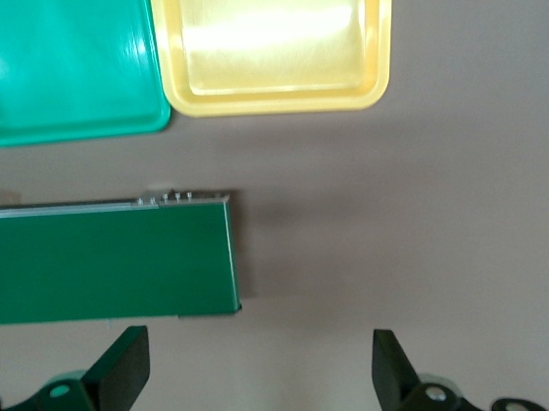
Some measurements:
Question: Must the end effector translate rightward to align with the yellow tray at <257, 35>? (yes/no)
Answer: No.

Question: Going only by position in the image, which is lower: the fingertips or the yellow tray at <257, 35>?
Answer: The fingertips.

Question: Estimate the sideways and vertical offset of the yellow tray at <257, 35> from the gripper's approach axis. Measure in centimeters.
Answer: Left by 2.4 cm / up by 22.0 cm.

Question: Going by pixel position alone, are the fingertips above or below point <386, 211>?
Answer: Below.

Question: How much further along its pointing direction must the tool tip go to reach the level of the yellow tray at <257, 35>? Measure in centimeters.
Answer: 31.7 cm.

